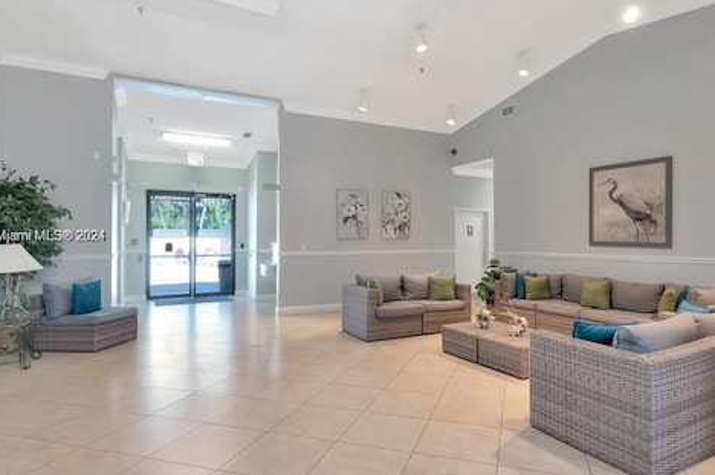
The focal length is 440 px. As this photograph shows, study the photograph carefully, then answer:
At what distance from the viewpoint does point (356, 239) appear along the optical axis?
8.32 meters

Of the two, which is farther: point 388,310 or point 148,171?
point 148,171

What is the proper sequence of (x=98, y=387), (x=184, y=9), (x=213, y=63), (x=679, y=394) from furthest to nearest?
(x=213, y=63) > (x=184, y=9) > (x=98, y=387) > (x=679, y=394)

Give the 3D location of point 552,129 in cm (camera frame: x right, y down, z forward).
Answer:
(308, -171, 665)

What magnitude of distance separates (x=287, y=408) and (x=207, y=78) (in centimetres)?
519

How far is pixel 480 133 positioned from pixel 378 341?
4.73m

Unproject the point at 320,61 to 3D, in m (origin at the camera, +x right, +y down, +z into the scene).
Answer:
(-0.52, -2.55, 6.45)

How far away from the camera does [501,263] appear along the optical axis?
24.9 ft

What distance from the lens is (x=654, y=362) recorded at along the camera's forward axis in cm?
226

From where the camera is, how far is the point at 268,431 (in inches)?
123

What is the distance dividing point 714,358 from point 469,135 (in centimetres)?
671

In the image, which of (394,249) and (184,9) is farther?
(394,249)

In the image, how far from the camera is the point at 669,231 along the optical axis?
510 centimetres

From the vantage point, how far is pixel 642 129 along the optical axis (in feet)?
17.7

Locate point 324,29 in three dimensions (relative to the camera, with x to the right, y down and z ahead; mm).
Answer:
(-390, -2606, 5568)

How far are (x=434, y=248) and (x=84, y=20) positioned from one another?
6.58 meters

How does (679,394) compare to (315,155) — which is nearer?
(679,394)

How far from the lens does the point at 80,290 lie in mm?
5807

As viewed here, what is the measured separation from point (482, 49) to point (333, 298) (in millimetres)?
4846

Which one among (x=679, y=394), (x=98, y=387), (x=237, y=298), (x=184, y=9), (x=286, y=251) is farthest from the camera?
(x=237, y=298)

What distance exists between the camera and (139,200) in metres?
10.2

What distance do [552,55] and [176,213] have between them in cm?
842

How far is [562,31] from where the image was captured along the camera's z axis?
5.67m
